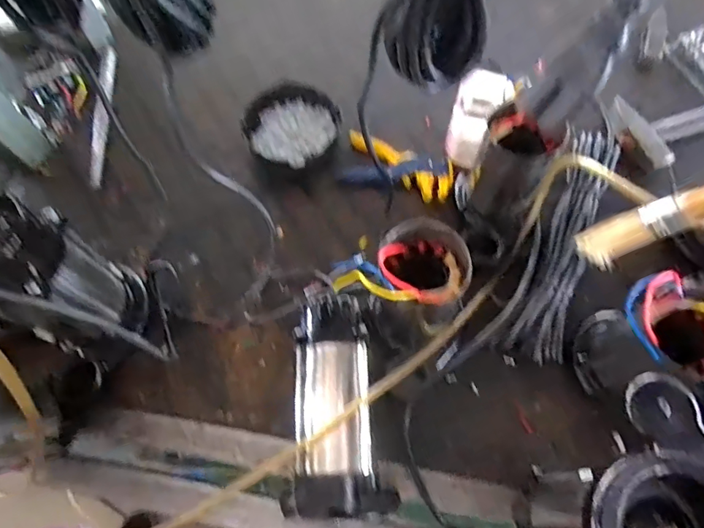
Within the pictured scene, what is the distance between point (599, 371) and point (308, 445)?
1.149ft

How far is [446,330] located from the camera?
0.564m

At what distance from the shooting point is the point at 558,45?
994 mm

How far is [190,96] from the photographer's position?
791 millimetres

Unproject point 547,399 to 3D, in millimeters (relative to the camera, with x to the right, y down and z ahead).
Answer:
(238, 166, 580)

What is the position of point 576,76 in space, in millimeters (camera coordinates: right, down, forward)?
(86, -71, 181)

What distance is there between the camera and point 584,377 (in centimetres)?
56.9

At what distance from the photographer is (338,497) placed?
1.349 ft

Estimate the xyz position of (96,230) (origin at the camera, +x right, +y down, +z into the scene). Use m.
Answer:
(-0.369, -0.048, 0.686)

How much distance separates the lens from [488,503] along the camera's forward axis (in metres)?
0.551

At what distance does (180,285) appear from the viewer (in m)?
0.662

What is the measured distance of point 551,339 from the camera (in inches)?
22.68

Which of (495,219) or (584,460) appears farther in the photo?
(495,219)

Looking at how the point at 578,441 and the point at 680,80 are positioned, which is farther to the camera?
the point at 680,80

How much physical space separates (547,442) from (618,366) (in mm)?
123

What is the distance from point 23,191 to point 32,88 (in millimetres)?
203

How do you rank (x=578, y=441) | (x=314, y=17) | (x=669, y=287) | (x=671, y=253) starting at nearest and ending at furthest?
(x=669, y=287) → (x=578, y=441) → (x=671, y=253) → (x=314, y=17)

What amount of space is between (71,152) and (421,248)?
58.0cm

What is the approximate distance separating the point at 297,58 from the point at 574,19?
565mm

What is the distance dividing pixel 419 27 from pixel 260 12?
1.961 ft

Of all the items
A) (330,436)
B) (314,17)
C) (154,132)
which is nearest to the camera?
(330,436)

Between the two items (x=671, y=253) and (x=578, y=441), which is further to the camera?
(x=671, y=253)

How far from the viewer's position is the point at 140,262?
67.7cm
